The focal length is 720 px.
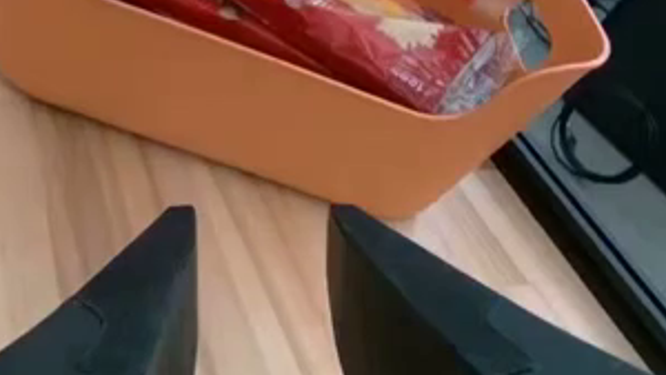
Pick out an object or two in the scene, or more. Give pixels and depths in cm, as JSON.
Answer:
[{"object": "basket", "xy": [271, 116], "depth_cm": 31.2}]

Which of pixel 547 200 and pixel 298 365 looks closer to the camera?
pixel 298 365

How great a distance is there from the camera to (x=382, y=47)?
0.321 metres

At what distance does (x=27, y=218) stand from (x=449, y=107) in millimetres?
185

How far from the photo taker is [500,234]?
0.413 meters

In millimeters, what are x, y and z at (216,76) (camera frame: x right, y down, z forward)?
(-49, -46, 294)

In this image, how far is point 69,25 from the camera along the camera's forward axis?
10.78 inches

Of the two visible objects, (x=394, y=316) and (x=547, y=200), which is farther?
(x=547, y=200)

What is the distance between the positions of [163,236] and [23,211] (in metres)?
0.209

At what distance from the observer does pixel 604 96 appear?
7.711 feet

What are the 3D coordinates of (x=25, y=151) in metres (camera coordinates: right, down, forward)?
(-0.133, -0.015, 0.293)

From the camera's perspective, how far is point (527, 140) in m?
0.458

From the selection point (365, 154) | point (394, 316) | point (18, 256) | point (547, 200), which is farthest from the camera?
point (547, 200)

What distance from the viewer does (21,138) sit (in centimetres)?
29.8

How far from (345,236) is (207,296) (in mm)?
204

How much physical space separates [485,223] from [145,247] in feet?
1.123

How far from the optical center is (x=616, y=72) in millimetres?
2325

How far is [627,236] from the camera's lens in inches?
81.65
